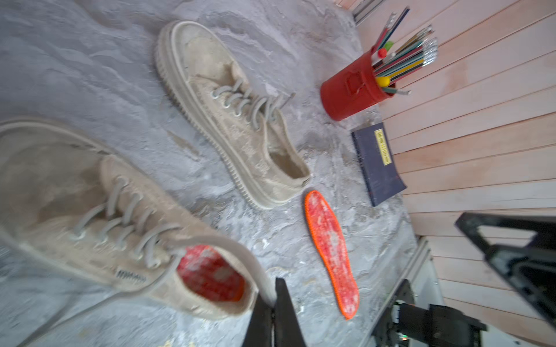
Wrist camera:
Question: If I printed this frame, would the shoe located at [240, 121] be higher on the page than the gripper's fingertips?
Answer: yes

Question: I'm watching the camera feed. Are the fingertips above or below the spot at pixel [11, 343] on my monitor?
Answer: above

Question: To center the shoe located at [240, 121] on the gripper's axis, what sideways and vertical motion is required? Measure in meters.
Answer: left: 0.038 m / up: 0.040 m

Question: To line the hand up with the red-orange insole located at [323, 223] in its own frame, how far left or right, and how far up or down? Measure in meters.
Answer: right: 0.093 m / down: 0.144 m

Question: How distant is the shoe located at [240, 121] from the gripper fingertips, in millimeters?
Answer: about 178 mm

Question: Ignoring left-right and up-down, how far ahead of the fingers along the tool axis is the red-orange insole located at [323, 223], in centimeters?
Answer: about 22.2 cm

